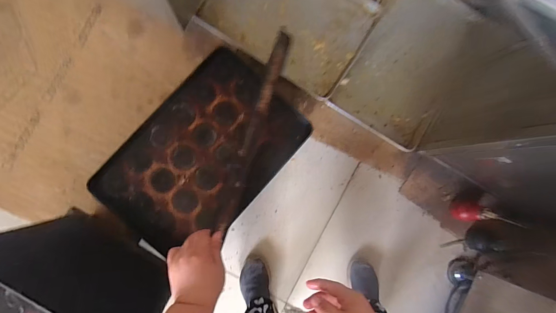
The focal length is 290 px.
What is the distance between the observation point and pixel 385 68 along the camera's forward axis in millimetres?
1129

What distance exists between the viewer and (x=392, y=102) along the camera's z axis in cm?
110.9

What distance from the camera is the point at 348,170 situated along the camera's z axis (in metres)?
1.112

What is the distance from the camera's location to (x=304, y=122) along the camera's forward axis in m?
0.904

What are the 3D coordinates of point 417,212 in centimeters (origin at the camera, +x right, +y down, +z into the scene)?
(54.6, 21.8, 113.8)

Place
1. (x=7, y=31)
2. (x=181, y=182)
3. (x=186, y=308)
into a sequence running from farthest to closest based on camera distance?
(x=7, y=31) → (x=181, y=182) → (x=186, y=308)

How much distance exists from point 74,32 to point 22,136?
40.6cm

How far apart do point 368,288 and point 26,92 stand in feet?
4.521

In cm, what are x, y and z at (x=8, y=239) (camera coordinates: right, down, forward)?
(-53.5, 16.5, 57.7)

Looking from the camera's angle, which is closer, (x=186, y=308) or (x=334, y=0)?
(x=186, y=308)

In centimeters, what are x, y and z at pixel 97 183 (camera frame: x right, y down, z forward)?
(-52.2, 7.7, 84.2)

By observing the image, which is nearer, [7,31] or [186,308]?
[186,308]

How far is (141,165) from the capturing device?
34.70 inches

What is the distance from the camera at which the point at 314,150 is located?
3.624ft

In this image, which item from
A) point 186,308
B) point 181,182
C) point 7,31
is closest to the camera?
point 186,308

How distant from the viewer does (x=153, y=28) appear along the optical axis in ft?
3.457

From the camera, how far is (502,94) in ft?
2.968

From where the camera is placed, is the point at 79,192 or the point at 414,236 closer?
the point at 79,192

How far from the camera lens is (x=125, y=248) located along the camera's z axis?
2.628 feet

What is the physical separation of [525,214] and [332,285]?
134.0 cm

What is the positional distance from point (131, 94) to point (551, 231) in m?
1.816

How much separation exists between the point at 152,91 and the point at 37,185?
1.661 ft

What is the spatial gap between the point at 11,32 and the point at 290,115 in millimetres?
1010
